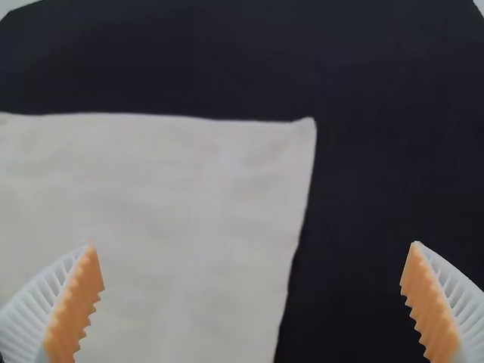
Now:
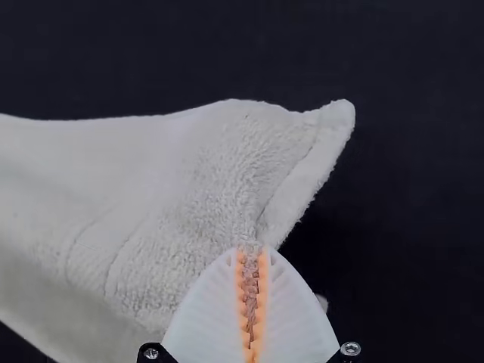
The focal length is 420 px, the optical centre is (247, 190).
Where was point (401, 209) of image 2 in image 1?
[338, 240]
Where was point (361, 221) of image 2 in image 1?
[313, 250]
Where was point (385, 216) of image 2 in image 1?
[328, 245]
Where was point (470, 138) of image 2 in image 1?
[381, 191]
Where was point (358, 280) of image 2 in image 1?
[317, 285]
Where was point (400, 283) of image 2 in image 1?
[344, 283]
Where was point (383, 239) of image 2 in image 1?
[328, 259]
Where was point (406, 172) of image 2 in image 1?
[339, 217]
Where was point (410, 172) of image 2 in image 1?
[341, 217]
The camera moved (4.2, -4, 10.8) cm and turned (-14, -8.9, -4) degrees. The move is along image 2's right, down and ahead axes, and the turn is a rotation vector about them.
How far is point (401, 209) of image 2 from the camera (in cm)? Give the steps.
Match in image 1: (338, 240)
Lens distortion: too large to triangulate
Depth by eye ~ 19.1 cm
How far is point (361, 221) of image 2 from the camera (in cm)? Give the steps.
Match in image 1: (313, 250)
Lens distortion: small
Without the rotation = (313, 250) rotated by (14, 8.9, 4) degrees = (381, 154)
Disparity in y = 154 - 221 = -67 px
Pixels from centre = 154 - 190 = -36 px
Depth = (focal length * move down - pixels from centre * move ahead) / disparity = (420 * (-4) - (-36) * 10.8) / (-67) = (-1680 - (-388.8)) / (-67) = -1291.2 / (-67) = 19.3 cm
